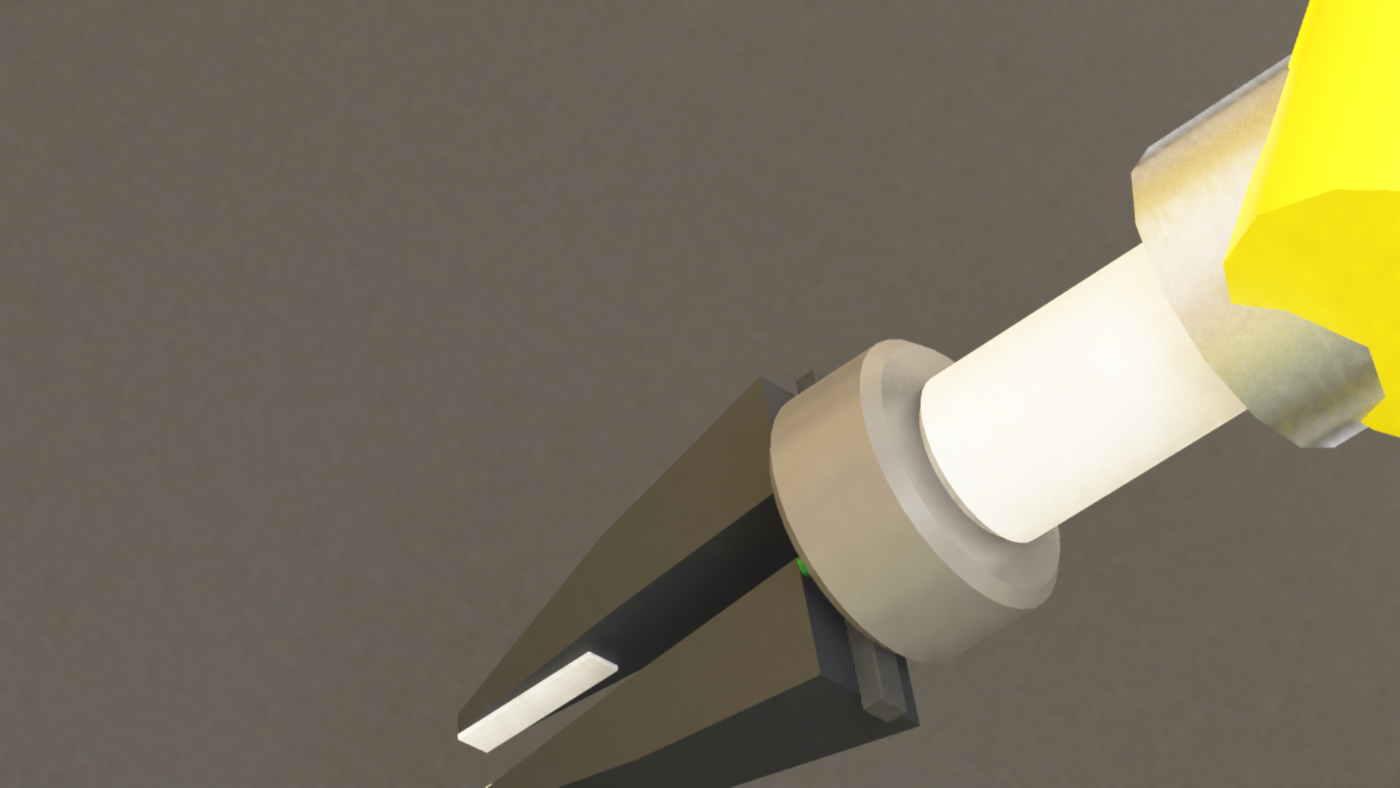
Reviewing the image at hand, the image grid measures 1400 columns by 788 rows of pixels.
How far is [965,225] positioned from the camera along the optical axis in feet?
4.013

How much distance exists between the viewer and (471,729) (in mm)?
998

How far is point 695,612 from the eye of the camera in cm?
97.5

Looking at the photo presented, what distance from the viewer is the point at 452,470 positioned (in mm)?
1187

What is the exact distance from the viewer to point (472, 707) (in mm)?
999

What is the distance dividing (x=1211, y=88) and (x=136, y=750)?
0.360 meters

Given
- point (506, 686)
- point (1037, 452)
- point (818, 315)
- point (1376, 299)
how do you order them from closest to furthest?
point (1376, 299)
point (1037, 452)
point (506, 686)
point (818, 315)

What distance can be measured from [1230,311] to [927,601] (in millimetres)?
97

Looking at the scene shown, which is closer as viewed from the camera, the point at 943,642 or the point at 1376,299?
the point at 1376,299

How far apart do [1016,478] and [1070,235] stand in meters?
0.325

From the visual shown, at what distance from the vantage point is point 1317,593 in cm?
116.6

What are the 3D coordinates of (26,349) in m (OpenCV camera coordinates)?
(-0.187, -0.012, 1.207)

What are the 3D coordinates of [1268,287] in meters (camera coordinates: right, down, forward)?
(0.111, -0.021, 0.850)

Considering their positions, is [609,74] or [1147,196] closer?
[1147,196]

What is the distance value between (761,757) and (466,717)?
8.6 centimetres

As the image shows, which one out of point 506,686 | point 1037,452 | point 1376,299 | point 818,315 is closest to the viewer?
point 1376,299

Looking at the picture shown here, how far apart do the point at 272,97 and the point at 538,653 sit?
31.0 cm

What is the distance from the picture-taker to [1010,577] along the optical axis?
3.007ft

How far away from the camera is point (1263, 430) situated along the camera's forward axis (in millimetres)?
1190

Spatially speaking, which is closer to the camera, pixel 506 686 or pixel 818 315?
pixel 506 686

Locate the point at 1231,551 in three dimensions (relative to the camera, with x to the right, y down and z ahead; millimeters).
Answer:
(143, 43, 1172)

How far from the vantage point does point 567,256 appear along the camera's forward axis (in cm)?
122.0

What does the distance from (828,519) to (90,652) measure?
31.7 cm
